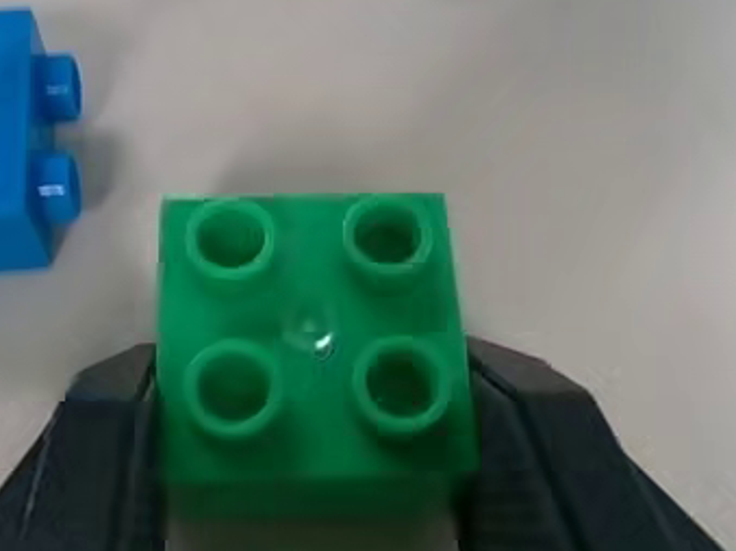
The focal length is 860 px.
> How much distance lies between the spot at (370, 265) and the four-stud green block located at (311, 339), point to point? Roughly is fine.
1 cm or so.
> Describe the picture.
A gripper with dark fingers holds a green four-stud toy block above a pale surface, with part of a blue block at the left edge.
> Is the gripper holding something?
Yes, a block is held between its dark fingers.
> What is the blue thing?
A toy building block
